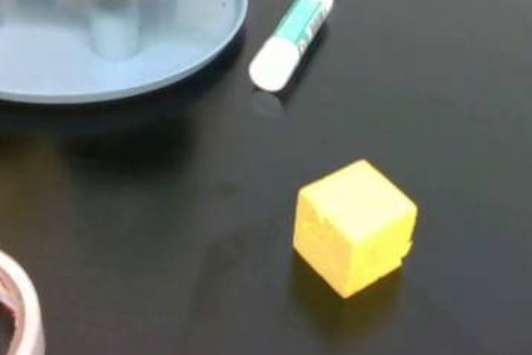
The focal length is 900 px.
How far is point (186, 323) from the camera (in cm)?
36.5
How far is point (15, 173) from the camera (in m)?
0.41
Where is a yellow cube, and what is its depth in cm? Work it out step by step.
Position in the image: (354, 229)
Edges: (311, 266), (393, 185)
Size in pixels = sqrt((393 - 311)^2 + (266 - 185)^2) = 115 px
Physical size ≈ 5.1 cm
Depth = focal length * physical size / size in pixels = 900 * 5.1 / 115 = 39.9 cm
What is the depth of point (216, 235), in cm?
40.3
